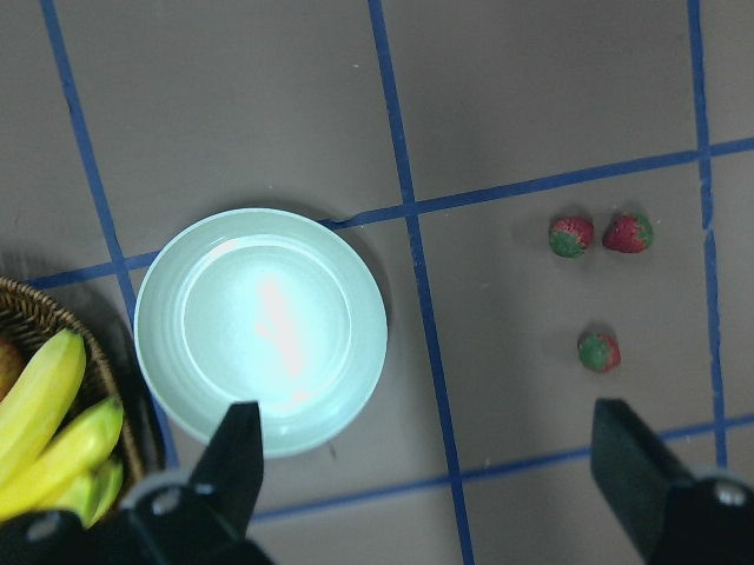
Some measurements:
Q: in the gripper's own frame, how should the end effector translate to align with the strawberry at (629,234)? Adjust 6.6 in to the right and 0.7 in up.
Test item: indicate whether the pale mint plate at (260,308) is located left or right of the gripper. Left, judging by the image.
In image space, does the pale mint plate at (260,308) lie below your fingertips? No.
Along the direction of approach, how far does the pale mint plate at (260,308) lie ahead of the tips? About 11.0 in, forward only.
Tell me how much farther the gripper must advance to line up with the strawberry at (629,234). 10.8 in.
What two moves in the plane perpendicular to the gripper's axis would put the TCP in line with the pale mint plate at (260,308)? The sideways and vertical offset from the gripper's axis to the pale mint plate at (260,308) is 4.7 in to the left and 1.7 in down.
